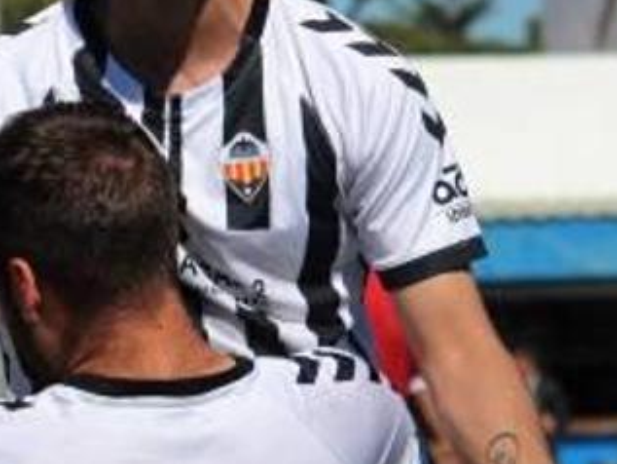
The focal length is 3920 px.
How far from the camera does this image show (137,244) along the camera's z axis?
190 inches

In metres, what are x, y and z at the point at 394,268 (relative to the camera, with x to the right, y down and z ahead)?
(0.13, 0.05, 5.84)

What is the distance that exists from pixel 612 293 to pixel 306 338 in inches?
1233

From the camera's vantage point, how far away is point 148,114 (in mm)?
5819

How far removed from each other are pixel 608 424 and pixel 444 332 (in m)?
30.1

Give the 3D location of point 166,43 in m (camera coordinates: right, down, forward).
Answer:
(-0.21, -0.28, 5.85)

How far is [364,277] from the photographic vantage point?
6037 mm

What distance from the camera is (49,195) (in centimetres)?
482

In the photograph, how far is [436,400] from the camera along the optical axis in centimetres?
581

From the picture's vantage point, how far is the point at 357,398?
5.11 m

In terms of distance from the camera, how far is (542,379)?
28160 millimetres

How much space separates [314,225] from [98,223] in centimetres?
105

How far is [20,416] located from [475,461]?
3.41 ft

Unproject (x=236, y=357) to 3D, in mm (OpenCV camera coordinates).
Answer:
(-94, 164, 5133)

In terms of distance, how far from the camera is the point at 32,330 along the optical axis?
194 inches

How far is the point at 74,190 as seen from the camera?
4.81 meters

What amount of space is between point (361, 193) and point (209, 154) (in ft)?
0.77

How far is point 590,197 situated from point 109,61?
3109 cm
